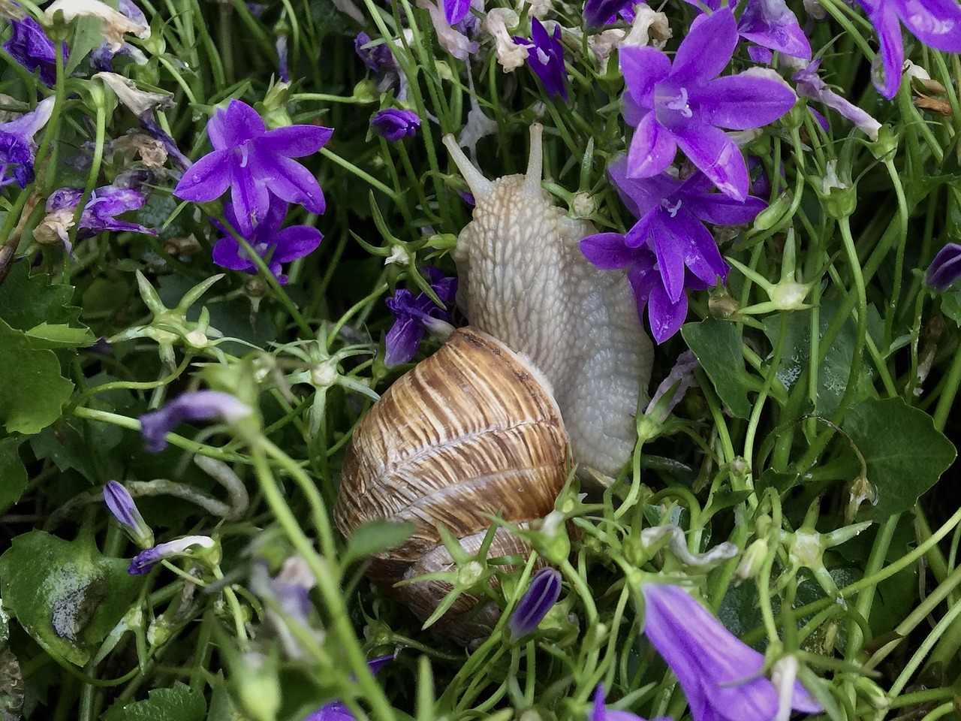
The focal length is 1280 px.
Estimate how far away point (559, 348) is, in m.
0.20
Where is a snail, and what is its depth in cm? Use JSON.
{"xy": [498, 397], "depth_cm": 19.0}
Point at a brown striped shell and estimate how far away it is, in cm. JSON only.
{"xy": [455, 466], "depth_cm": 18.6}
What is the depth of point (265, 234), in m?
0.20
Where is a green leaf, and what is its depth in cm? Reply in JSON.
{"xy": [898, 453], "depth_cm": 17.7}
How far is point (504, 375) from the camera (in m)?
0.19
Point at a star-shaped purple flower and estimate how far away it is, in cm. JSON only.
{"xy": [697, 104], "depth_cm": 17.0}
